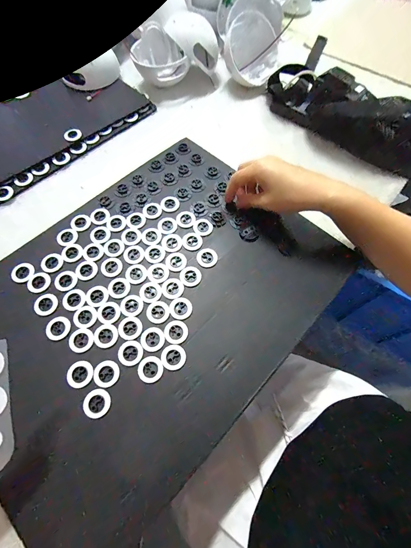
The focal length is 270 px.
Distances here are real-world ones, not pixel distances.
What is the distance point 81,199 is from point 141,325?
0.764ft

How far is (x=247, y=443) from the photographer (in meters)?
0.45

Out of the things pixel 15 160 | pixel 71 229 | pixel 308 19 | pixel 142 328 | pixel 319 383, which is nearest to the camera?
pixel 142 328

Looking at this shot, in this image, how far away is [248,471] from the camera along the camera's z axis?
0.43 metres

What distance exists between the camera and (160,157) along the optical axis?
45.5 cm

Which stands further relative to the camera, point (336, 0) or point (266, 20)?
point (336, 0)

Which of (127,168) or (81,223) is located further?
(127,168)

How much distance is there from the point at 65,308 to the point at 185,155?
1.003 feet

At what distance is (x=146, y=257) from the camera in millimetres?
377

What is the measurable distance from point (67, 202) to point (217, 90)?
0.37 meters

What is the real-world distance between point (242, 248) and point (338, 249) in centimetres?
12.7

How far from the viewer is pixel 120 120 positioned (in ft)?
1.62

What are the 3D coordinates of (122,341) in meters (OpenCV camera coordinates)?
(-0.100, 0.082, 0.329)

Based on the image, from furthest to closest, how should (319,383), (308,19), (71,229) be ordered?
(308,19), (319,383), (71,229)

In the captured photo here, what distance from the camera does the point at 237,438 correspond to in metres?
0.45

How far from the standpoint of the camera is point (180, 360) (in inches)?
12.64

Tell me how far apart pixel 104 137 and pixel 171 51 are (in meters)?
0.23

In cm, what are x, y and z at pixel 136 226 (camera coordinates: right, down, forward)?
(-10.1, -7.0, 39.8)

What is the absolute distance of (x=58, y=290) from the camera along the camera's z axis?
1.162 feet

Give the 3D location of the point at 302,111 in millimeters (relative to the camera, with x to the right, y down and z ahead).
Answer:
(175, -294, 492)

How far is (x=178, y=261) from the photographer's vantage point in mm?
375

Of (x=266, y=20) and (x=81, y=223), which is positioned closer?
(x=81, y=223)

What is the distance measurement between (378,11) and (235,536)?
3.746 feet
